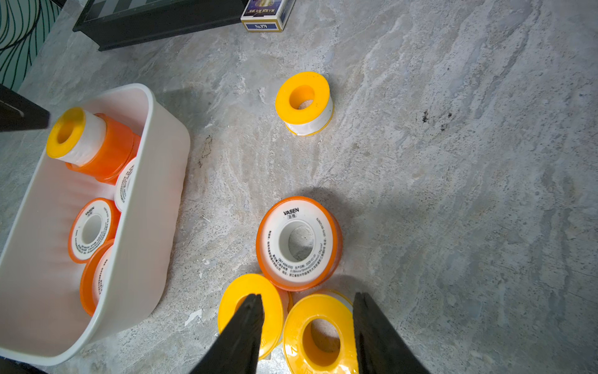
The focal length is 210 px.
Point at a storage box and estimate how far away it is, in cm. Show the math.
Position in the image: (264, 16)
Opposite edges: (241, 16), (288, 16)
Size in pixels = 288 − 241 = 47 px
Physical size ≈ 6.2 cm
Depth = focal length × physical size ÷ size in pixels = 210 × 6.2 ÷ 47 = 27.7 cm
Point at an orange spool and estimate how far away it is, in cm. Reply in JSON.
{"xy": [119, 147], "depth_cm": 23.8}
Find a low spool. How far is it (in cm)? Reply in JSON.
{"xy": [250, 283], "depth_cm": 16.7}
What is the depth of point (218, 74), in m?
0.284
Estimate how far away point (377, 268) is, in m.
0.166
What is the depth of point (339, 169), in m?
0.198
